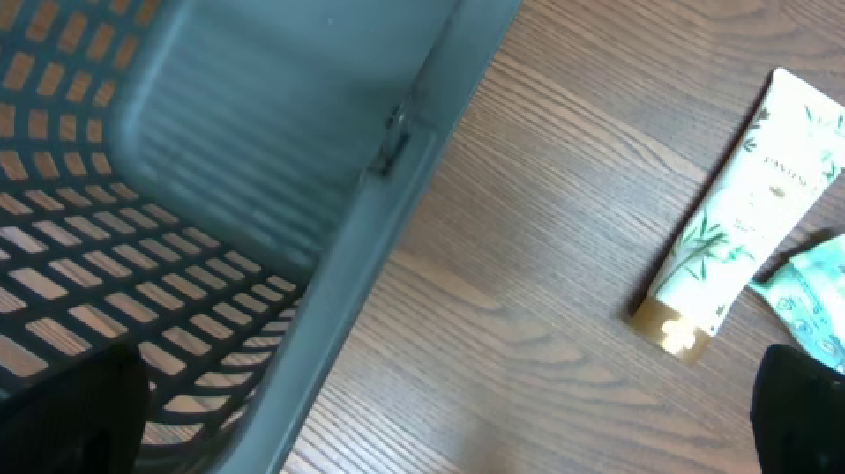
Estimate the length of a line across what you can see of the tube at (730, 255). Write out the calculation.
True size ≈ 21.1 cm
Endpoints: (672, 352), (827, 98)
Apparent size = √((827 - 672)² + (352 - 98)²) = 298 px
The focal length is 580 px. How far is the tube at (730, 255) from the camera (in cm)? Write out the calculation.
Depth = focal length · true size / apparent size = 580 · 21.1 / 298 = 41.1 cm
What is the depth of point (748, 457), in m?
0.406
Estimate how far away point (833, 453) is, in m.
0.074
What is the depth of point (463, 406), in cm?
43.1
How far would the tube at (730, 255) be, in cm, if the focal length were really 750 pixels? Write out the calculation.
Depth = focal length · true size / apparent size = 750 · 21.1 / 298 = 53.1 cm
